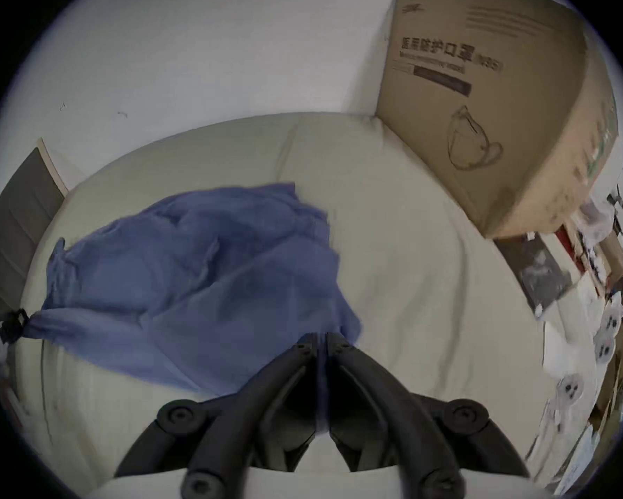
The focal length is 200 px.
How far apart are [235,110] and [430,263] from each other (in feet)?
2.252

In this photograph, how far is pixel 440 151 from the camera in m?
0.340

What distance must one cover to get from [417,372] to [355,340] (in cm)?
7.3

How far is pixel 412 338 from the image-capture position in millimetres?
170

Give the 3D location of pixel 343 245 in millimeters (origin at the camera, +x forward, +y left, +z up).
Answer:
(236, -38, 4)

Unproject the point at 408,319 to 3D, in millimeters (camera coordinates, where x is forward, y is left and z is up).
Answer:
(181, -100, -73)

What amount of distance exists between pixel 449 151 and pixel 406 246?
0.880 feet

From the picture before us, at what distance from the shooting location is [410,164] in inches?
14.82

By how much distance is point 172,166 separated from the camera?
14.21 inches

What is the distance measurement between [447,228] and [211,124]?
2.340 ft

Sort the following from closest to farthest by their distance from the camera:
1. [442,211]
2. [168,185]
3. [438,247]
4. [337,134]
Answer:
[438,247]
[442,211]
[168,185]
[337,134]

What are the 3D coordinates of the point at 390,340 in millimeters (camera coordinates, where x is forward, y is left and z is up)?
(170, -77, -89)

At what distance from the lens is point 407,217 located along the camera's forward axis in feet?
0.888

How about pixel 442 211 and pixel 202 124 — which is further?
pixel 202 124

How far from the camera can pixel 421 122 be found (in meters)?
0.374

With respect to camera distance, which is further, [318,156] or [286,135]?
[286,135]

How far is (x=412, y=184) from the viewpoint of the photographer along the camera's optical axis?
1.073 ft

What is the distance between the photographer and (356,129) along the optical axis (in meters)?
0.475

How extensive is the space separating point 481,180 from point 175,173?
1.960ft

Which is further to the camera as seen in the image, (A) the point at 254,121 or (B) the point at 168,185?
(A) the point at 254,121

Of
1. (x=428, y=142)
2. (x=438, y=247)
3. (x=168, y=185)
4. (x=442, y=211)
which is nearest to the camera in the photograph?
(x=438, y=247)

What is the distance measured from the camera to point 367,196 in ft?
0.966

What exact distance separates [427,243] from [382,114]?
55.2 centimetres
